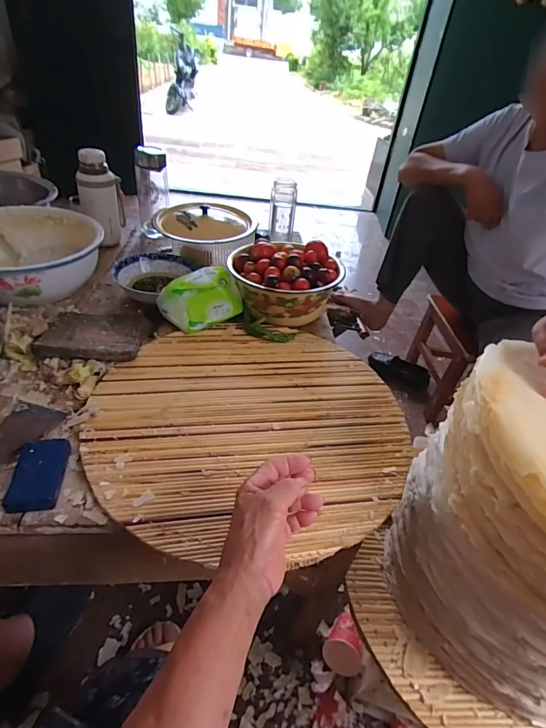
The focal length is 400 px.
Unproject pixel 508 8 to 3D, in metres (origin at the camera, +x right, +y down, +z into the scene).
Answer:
(1.068, -1.614, 1.833)

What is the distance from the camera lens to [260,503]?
358mm

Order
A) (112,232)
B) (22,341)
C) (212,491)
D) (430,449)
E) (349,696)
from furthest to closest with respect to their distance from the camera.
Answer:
(112,232) > (349,696) > (22,341) > (430,449) > (212,491)

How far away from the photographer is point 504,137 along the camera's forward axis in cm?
98.2

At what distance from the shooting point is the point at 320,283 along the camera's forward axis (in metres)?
0.775

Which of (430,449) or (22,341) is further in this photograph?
(22,341)

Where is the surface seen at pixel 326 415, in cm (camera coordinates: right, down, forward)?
(8.1, 7.8, 61.0)

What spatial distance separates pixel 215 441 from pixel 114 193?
0.794m

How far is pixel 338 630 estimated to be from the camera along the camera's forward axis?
78.2 cm

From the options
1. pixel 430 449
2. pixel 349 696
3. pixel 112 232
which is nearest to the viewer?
pixel 430 449

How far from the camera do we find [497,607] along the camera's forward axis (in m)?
0.460

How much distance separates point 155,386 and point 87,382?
0.349ft

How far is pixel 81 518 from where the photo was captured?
461 mm

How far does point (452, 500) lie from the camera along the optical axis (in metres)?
0.490

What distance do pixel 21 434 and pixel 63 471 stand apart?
9.6 centimetres

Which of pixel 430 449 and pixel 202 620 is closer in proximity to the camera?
pixel 202 620

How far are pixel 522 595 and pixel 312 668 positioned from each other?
526 millimetres

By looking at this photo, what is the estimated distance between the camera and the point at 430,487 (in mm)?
552

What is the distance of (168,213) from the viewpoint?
1001 millimetres

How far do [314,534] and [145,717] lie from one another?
226 mm

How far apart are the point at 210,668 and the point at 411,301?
2.093 metres

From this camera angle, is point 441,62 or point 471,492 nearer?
point 471,492

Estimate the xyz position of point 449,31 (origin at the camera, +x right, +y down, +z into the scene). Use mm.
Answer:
(920, -1732, 2099)
